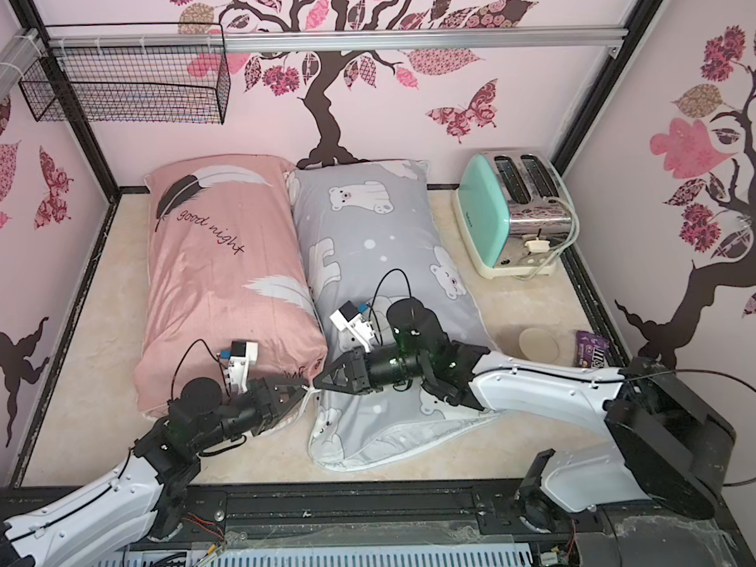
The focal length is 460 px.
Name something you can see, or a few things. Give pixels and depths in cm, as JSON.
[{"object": "diagonal aluminium rail", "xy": [22, 53], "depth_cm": 84.6}, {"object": "horizontal aluminium rail back", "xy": [145, 40], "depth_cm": 92.7}, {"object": "black wire basket", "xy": [134, 77], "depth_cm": 97.8}]
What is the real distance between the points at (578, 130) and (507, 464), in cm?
78.0
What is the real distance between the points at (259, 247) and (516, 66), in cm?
70.8
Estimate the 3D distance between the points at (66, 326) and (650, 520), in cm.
116.5
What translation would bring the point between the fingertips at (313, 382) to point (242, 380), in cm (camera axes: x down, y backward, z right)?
-0.9, 1.8, -11.4
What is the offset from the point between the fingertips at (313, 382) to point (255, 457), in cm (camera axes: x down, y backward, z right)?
15.3, -6.0, -10.3
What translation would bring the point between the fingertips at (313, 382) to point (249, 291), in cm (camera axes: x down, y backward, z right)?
-13.6, -10.6, -11.8
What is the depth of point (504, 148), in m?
1.210
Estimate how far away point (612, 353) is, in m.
0.962
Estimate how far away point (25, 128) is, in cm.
85.1
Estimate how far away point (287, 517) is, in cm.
76.4
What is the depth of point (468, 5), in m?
0.920
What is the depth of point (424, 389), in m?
0.650
